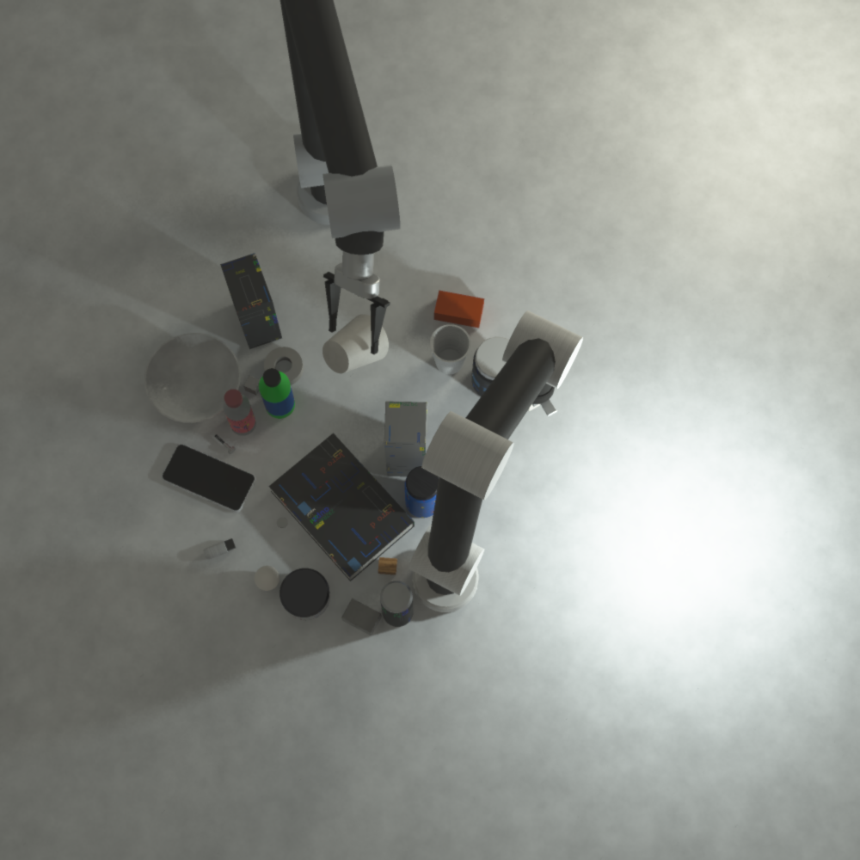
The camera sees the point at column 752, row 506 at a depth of 2.38 m.
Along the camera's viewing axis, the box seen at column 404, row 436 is 2.22 m out.
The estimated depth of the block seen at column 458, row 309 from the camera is 2.47 m.
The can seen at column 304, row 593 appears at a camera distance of 2.30 m.
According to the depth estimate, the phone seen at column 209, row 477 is 2.39 m from the camera.
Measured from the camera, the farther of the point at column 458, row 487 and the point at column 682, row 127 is the point at column 682, row 127.
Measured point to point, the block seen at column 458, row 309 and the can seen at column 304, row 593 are 0.59 m apart.
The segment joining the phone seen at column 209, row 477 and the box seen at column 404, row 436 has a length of 0.39 m.
